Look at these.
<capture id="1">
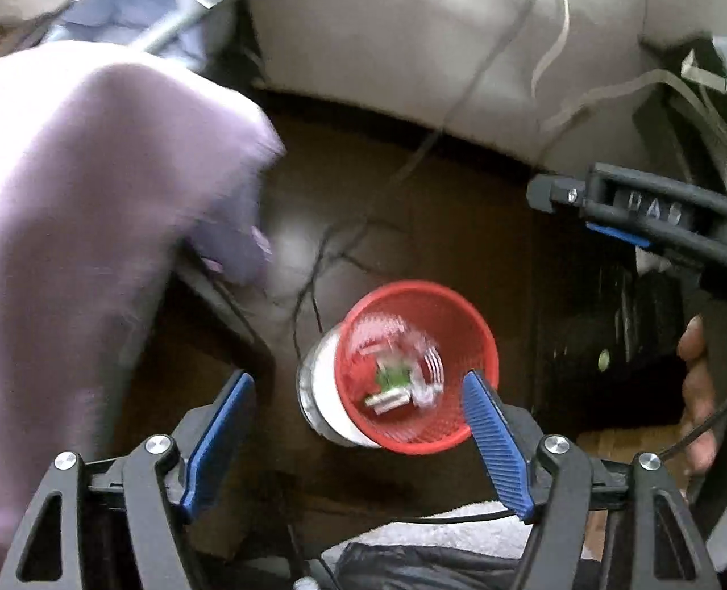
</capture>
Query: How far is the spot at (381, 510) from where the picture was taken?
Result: Approximately 70.8cm.
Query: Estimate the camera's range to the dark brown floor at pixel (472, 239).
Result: The dark brown floor at pixel (472, 239) sits about 96.9cm away.
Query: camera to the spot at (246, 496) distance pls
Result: About 67.4cm from the camera.
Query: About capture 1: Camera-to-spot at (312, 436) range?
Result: Roughly 74.6cm from the viewpoint.
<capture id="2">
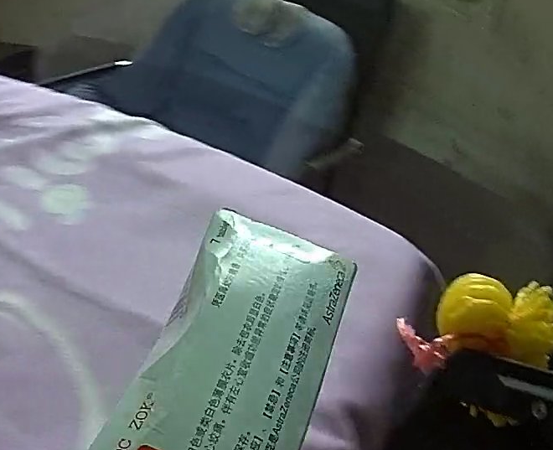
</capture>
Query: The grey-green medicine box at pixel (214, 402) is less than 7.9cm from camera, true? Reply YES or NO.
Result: NO.
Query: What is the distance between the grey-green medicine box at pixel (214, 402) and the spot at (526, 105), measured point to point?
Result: Just about 98.1cm.
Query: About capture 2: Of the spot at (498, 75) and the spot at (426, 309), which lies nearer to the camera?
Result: Going with the spot at (426, 309).
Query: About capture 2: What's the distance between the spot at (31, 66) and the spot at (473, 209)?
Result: Best guess: 122.5cm.
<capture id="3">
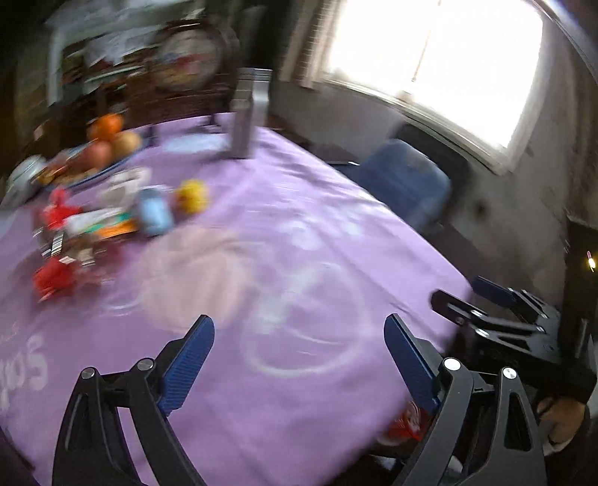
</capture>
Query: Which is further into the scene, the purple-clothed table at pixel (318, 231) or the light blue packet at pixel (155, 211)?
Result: The purple-clothed table, it's more distant.
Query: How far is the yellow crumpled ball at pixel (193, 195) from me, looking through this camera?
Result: Roughly 29.6cm.
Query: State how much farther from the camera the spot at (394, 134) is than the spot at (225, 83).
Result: 36.5cm farther.
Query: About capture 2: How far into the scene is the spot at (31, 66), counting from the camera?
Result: 135.3cm from the camera.
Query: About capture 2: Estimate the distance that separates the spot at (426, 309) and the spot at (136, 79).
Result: Looks like 80.5cm.
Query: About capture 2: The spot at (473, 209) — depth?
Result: That's 103.3cm.
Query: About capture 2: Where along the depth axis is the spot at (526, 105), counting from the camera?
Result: Looks like 89.8cm.
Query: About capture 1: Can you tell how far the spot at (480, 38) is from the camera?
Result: 58.5cm from the camera.
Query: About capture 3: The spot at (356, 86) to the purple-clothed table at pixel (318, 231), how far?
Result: I'd say 116.5cm.
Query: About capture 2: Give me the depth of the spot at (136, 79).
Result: I'd estimate 95.9cm.
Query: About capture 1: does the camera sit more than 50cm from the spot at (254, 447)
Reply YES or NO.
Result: YES.
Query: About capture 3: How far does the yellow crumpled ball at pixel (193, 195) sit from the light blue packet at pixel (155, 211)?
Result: It comes to 5.9cm.
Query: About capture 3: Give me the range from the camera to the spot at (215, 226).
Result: It's about 30.7cm away.
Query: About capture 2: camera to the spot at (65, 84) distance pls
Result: I'd estimate 93.9cm.
